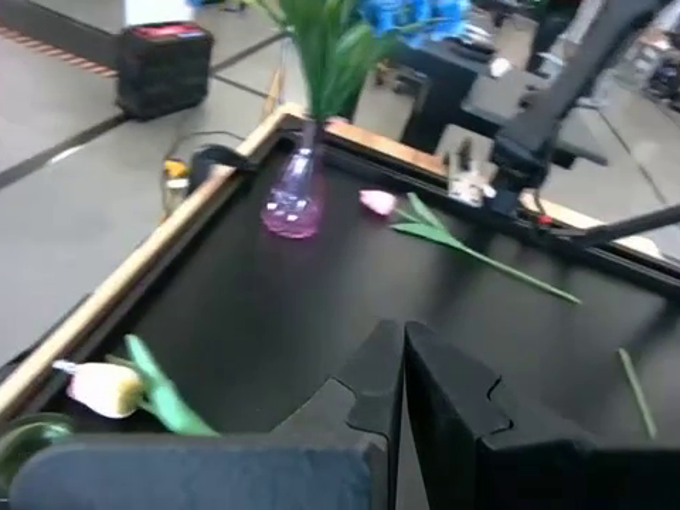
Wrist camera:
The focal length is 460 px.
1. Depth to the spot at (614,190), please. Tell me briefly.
Roughly 3.33 m from the viewpoint.
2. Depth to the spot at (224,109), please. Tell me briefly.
Roughly 2.66 m from the viewpoint.
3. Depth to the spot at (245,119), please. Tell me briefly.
Roughly 2.64 m from the viewpoint.
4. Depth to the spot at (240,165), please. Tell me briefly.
Roughly 0.60 m from the viewpoint.
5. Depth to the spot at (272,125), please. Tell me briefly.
Roughly 0.73 m from the viewpoint.
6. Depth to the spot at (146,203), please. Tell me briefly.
Roughly 1.86 m from the viewpoint.
